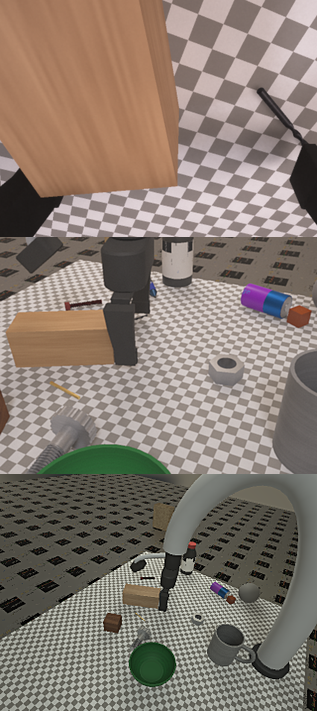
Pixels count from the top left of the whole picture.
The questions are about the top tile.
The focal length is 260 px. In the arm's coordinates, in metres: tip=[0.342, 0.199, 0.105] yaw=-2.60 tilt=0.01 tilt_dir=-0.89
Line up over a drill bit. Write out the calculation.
Drill bit: at (280, 114)
Going straight down, the gripper lands at: (180, 145)
Offset right in the picture ≈ 0.045 m
Offset up in the picture ≈ 0.022 m
Picture right, in the arm's axes = (cos(yaw), sin(yaw)) = (cos(-2.60), sin(-2.60)) = (-0.857, -0.516)
Picture up, in the arm's axes = (-sin(yaw), cos(yaw)) = (0.516, -0.857)
Move = offset right × picture right + offset up × picture up = 0.045 × (-0.857, -0.516) + 0.022 × (0.516, -0.857) = (-0.027, -0.042) m
Goal = tip + move = (0.342, 0.199) + (-0.027, -0.042) = (0.315, 0.157) m
Distance to move = √((-0.027)² + (-0.042)²) = 0.050 m
Lined up before the move (within 0.02 m)? 0.050 ≥ 0.02, so no
